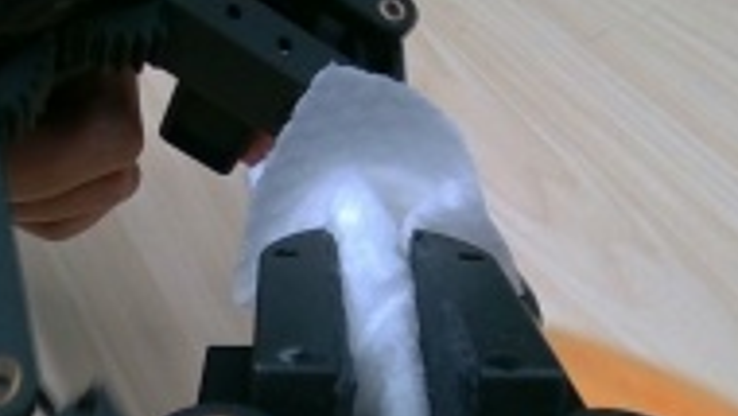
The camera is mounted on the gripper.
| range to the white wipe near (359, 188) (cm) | 12.1 |
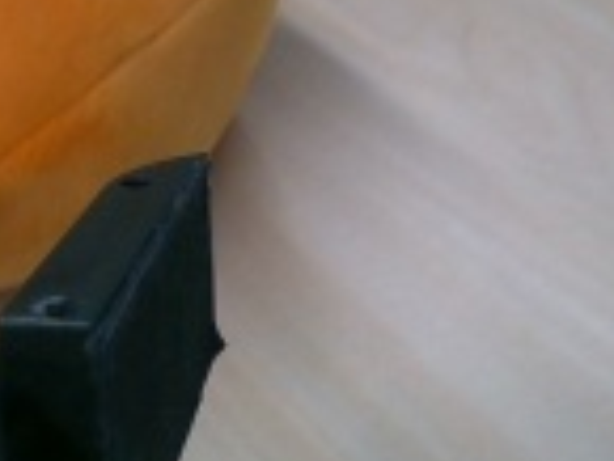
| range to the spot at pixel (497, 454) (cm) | 18.1 |
